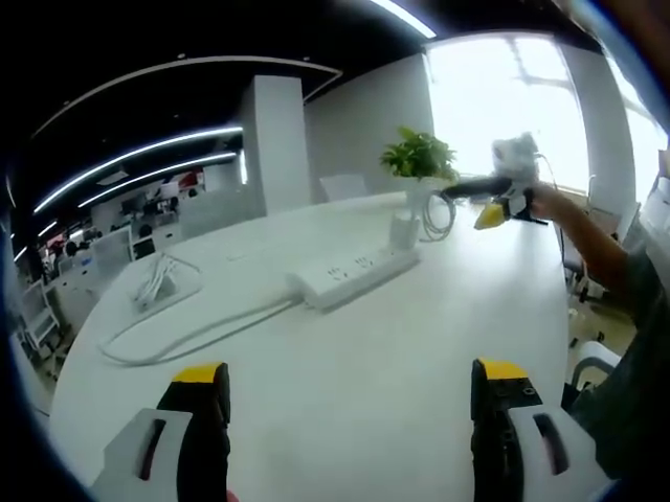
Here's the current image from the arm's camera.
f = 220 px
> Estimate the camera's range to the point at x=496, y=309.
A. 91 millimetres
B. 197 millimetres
B. 197 millimetres
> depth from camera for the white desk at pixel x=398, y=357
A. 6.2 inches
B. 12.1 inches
A. 6.2 inches
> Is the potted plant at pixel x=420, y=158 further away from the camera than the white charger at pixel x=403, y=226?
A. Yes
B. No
A. Yes
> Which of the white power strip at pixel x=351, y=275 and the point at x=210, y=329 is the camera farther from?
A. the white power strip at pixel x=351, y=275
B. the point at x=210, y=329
A. the white power strip at pixel x=351, y=275
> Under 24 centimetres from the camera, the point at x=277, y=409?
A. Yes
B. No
A. Yes
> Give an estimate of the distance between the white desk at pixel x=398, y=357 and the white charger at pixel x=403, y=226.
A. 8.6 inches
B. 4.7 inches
A. 8.6 inches
